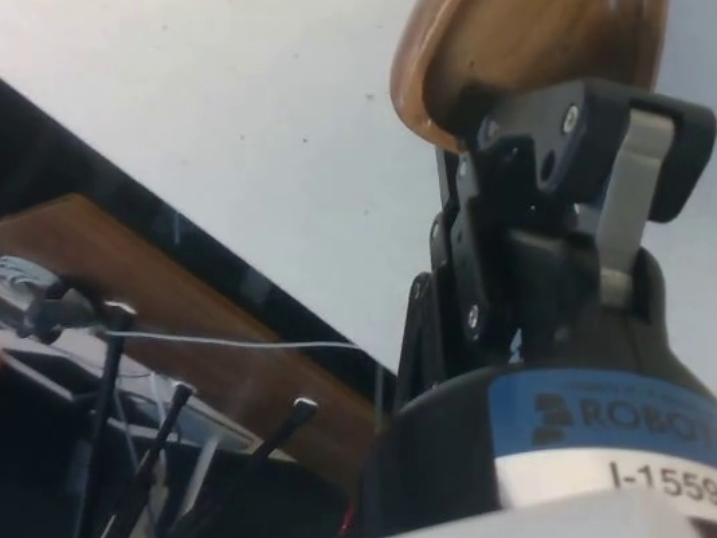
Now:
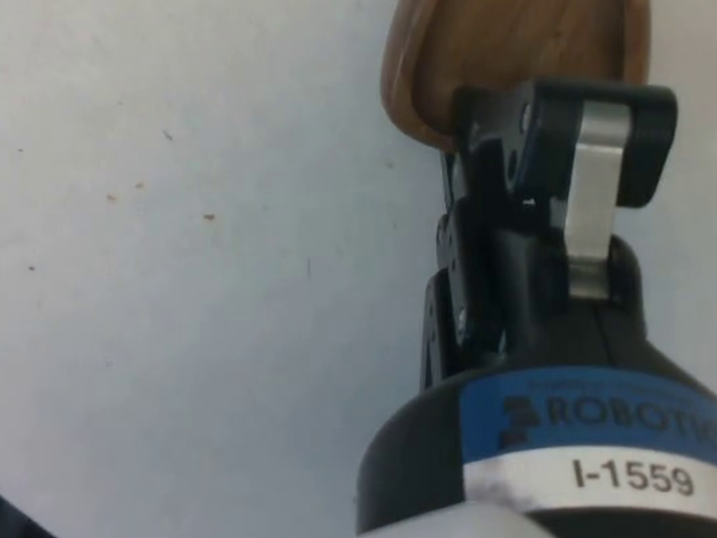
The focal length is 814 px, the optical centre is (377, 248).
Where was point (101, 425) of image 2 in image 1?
[354, 256]
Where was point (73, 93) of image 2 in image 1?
[332, 21]
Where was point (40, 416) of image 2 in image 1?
[307, 244]
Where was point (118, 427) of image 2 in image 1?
[368, 259]
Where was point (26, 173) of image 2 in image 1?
[293, 77]
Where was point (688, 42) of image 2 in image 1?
out of view
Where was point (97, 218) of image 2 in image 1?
[351, 114]
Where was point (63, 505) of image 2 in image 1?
[325, 303]
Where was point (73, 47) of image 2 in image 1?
out of view
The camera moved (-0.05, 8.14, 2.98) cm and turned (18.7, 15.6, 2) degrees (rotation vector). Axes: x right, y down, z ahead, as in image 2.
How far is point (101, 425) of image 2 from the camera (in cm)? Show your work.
Same point in image 1: (354, 256)
Lens distortion: small
Corrected for the turn = (354, 256) rotated by (-18.7, -15.6, -2) degrees = (119, 547)
Disparity in y = 547 − 425 = 122 px
Pixels from centre = 547 − 248 = 299 px
Depth = (focal length × move down − pixels from centre × move ahead) / disparity = (814 × 8.14 − 299 × 2.98) / 122 = (6625.96 − 891.02) / 122 = 5734.94 / 122 = 47.0 cm
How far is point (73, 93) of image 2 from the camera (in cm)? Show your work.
Same point in image 1: (332, 21)
Lens distortion: small
Corrected for the turn = (332, 21) rotated by (-18.7, -15.6, -2) degrees = (101, 295)
Disparity in y = 295 − 93 = 202 px
Pixels from centre = 295 − 248 = 47 px
Depth = (focal length × move down − pixels from centre × move ahead) / disparity = (814 × 8.14 − 47 × 2.98) / 202 = (6625.96 − 140.06) / 202 = 6485.9 / 202 = 32.1 cm
